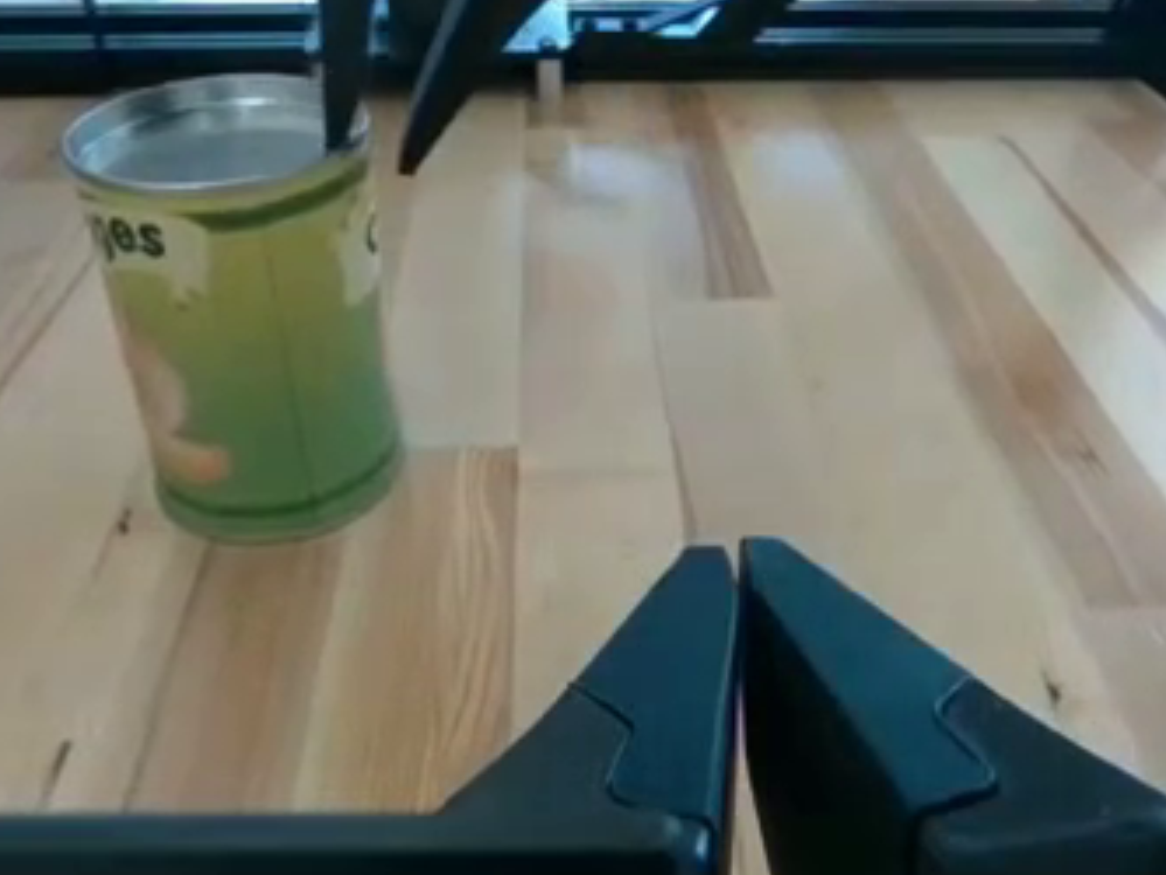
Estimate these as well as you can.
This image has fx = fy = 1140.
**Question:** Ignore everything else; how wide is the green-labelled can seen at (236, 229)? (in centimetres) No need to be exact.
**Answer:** I'd say 6 cm.

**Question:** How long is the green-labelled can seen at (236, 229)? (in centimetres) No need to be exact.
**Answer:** Somewhere around 11 cm.

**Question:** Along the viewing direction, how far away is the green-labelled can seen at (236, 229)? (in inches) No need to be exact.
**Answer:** Looks like 10 in.

